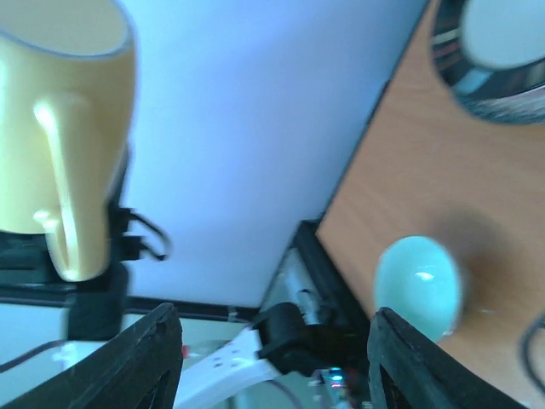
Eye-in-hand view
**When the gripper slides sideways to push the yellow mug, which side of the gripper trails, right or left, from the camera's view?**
right

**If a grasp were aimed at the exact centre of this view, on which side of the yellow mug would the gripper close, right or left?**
right

